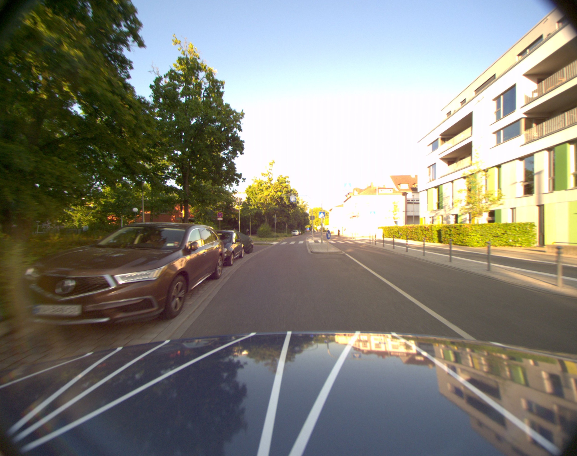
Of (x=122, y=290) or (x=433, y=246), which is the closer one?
(x=122, y=290)

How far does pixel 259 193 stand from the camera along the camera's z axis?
121ft

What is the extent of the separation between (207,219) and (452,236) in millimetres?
36807

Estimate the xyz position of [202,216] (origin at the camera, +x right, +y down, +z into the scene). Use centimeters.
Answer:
(-1662, -270, 3855)

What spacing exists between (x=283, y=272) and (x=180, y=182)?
10398mm

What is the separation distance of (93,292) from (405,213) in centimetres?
5171

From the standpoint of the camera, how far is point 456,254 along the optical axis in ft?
42.3

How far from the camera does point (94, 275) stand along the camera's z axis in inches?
110

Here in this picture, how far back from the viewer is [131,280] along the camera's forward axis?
2860 millimetres

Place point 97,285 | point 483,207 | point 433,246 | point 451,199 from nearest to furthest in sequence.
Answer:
point 97,285, point 483,207, point 433,246, point 451,199

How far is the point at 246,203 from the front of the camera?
38.8 metres

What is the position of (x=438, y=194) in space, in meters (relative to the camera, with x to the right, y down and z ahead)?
(18.91, -4.54, 25.70)

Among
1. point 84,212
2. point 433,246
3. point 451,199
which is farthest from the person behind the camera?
point 451,199

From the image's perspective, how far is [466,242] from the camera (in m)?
15.2

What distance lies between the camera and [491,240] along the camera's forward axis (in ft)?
47.2

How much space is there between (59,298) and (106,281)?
0.47 meters

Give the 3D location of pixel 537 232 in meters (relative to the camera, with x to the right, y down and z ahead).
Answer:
(17.57, 0.14, 14.35)

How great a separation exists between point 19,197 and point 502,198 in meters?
25.4

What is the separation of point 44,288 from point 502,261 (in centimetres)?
1547

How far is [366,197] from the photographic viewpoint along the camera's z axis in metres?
46.3

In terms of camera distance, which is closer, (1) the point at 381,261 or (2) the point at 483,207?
(1) the point at 381,261

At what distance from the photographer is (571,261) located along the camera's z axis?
943 centimetres
